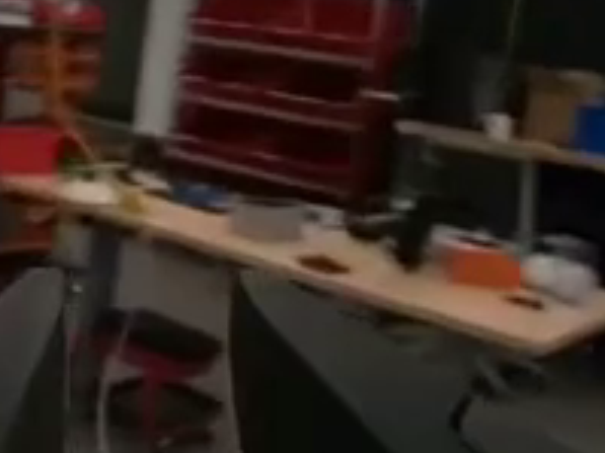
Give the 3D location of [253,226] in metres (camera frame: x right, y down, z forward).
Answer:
(-0.153, -0.001, 2.918)

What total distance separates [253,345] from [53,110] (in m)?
3.544

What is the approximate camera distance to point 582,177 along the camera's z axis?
516.9cm

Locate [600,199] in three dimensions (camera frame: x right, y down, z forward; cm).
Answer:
(136.9, -14.4, 512.3)

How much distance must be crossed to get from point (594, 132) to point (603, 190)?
28.6cm

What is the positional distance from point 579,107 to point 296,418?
5318 mm

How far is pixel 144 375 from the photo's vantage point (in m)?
3.603

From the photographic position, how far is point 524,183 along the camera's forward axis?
5108mm

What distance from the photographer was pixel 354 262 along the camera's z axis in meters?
2.774

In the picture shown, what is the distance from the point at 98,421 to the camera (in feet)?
11.414

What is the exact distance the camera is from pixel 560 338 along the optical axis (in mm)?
2420

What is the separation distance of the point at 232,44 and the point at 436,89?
1244 mm

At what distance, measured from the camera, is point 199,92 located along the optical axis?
6191 millimetres

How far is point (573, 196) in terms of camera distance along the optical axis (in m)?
5.171

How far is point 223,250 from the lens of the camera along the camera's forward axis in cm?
271.3

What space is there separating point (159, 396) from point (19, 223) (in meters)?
1.005

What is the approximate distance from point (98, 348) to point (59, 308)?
140.28 inches

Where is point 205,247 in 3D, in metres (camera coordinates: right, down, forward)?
(-0.275, 0.058, 2.731)
